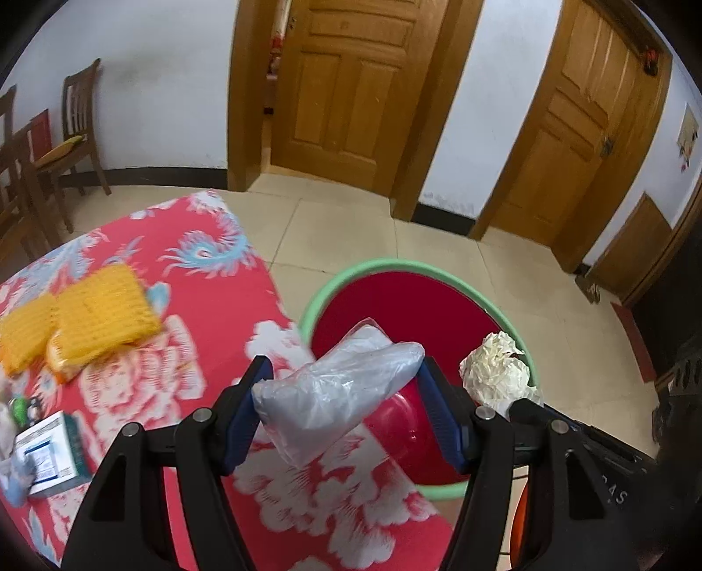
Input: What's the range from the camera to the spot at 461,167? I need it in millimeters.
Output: Its depth is about 1106 millimeters.
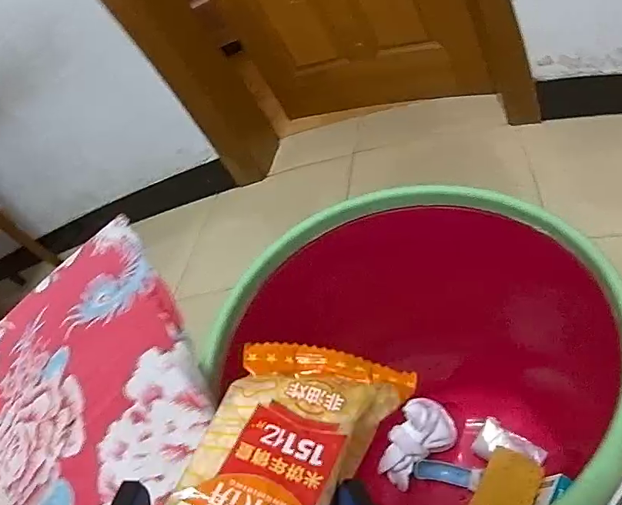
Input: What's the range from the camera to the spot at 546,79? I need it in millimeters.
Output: Its depth is about 1124 millimeters.
